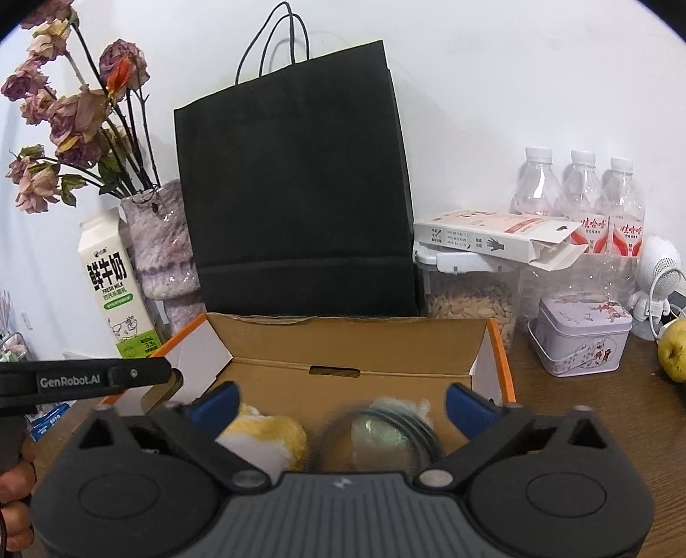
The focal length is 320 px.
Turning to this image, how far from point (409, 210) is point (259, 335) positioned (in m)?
0.21

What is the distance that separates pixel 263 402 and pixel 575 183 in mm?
441

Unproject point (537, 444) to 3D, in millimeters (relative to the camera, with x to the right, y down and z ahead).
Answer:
(56, 39, 74)

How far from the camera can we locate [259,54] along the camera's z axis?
314 mm

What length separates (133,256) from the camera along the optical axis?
36.6 centimetres

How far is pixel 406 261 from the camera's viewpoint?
0.28 m

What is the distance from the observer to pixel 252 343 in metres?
0.37

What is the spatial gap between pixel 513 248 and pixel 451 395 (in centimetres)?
16.7

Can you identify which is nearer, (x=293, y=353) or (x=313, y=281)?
(x=313, y=281)

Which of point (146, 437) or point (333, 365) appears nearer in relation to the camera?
point (146, 437)

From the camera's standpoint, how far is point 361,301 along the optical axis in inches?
12.43

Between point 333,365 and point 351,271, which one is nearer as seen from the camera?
point 351,271

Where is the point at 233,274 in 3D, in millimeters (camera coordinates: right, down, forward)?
(-126, -40, 346)

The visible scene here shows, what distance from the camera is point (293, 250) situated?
314mm

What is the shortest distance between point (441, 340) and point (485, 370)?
0.06m

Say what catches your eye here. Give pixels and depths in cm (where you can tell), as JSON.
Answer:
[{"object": "yellow-green pear", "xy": [675, 350]}, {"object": "white carton", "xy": [492, 234], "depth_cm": 24.6}, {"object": "open cardboard box", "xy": [352, 343], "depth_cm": 32.5}, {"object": "small printed tin", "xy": [580, 335], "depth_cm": 24.8}, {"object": "seed jar", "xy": [467, 295], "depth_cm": 30.3}]

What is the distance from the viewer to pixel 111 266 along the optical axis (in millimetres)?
349

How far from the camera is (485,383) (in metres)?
0.24
